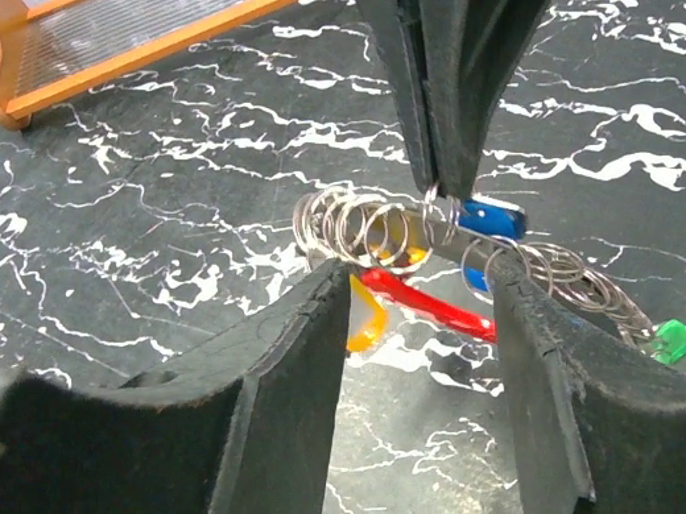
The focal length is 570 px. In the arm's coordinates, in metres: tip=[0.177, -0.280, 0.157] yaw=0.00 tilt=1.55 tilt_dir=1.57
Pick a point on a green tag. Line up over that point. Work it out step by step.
Green tag: at (685, 339)
Spot straight below the gripper: (490, 434)
Error right in the image ≈ 0.091 m
Error up in the image ≈ 0.028 m
Image right, in the arm's axes = (cos(yaw), sin(yaw)) = (cos(0.00), sin(0.00)) = (1.000, 0.000)
Image up, in the arm's axes = (-sin(yaw), cos(yaw)) = (0.000, 1.000)
Move = error right * image right + error up * image up = 0.091 * (1.000, 0.000) + 0.028 * (0.000, 1.000) = (0.091, 0.028) m
Goal = tip + move = (0.177, -0.280) + (0.091, 0.028) = (0.268, -0.252) m
Length of the move = sqrt(0.091^2 + 0.028^2) = 0.095 m
Lined up before the move (within 0.02 m)? 0.095 >= 0.02, so no
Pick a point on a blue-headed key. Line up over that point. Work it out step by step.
Blue-headed key: at (495, 218)
Spot straight below the gripper: (490, 434)
Error right in the image ≈ 0.020 m
Error up in the image ≈ 0.024 m
Image right, in the arm's axes = (cos(yaw), sin(yaw)) = (cos(0.00), sin(0.00)) = (1.000, 0.000)
Image up, in the arm's axes = (-sin(yaw), cos(yaw)) = (0.000, 1.000)
Move = error right * image right + error up * image up = 0.020 * (1.000, 0.000) + 0.024 * (0.000, 1.000) = (0.020, 0.024) m
Goal = tip + move = (0.177, -0.280) + (0.020, 0.024) = (0.197, -0.256) m
Length of the move = sqrt(0.020^2 + 0.024^2) = 0.031 m
Lined up before the move (within 0.02 m)? 0.031 >= 0.02, so no
